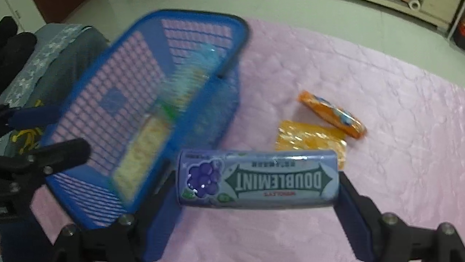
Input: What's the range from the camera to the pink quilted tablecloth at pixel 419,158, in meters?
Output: 0.266 meters.
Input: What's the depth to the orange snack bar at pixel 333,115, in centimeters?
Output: Approximately 28.9 centimeters.
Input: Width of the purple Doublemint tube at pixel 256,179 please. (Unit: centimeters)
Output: Maybe 2.8 centimeters.
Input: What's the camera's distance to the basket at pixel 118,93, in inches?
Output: Depth: 10.3 inches.
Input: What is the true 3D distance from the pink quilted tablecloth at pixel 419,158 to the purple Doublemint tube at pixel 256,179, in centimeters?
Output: About 29.8 centimeters apart.
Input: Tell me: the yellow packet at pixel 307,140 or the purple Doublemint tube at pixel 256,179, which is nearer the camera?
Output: The purple Doublemint tube, it seems.
